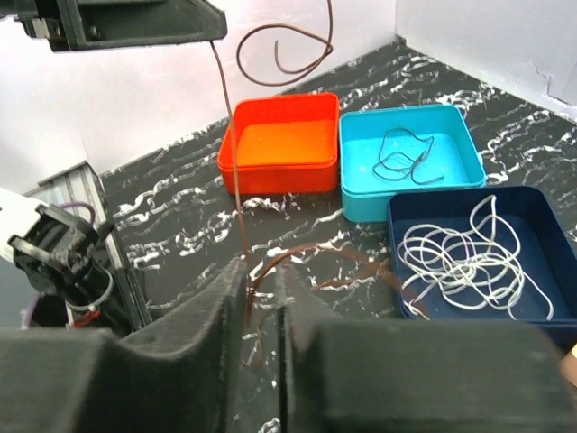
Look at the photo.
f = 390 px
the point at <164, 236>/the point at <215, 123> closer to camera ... The point at <164, 236>
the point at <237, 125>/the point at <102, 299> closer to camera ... The point at <102, 299>
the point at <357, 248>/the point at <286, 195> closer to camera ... The point at <357, 248>
